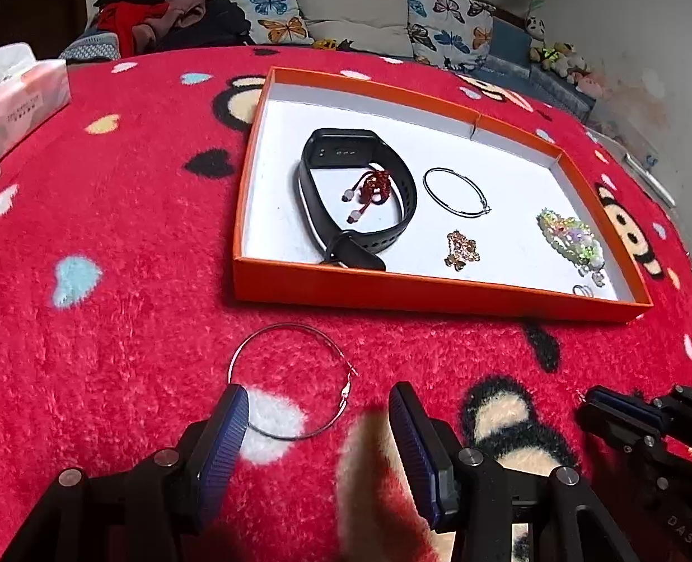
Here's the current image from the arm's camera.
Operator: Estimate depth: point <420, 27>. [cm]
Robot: 141.8
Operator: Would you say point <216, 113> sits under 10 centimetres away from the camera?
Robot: No
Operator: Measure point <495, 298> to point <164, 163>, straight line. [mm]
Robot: 208
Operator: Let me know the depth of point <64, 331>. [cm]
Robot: 11.8
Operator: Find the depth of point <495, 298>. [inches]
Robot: 6.2
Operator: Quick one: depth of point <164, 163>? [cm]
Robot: 19.0
